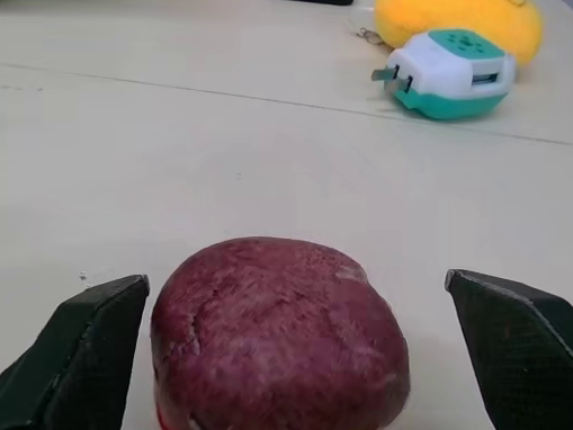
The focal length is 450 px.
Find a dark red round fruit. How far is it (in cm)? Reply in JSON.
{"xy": [281, 373], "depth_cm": 7.7}
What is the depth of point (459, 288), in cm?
9.2
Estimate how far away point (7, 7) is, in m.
0.299
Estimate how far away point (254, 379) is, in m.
0.077
